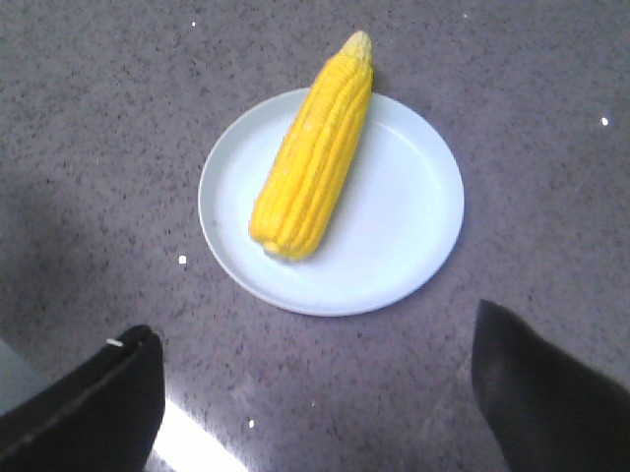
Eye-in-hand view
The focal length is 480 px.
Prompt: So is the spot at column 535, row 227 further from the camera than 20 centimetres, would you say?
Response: Yes.

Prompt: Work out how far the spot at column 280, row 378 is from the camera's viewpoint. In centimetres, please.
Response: Roughly 30.6 centimetres.

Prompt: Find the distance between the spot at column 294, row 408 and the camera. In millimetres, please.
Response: Roughly 299 millimetres.

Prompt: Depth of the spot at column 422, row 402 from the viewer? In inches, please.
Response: Roughly 11.8 inches.

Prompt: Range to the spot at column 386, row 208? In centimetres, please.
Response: Roughly 35.2 centimetres.

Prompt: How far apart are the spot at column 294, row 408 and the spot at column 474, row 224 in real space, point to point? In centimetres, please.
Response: Roughly 17.8 centimetres.

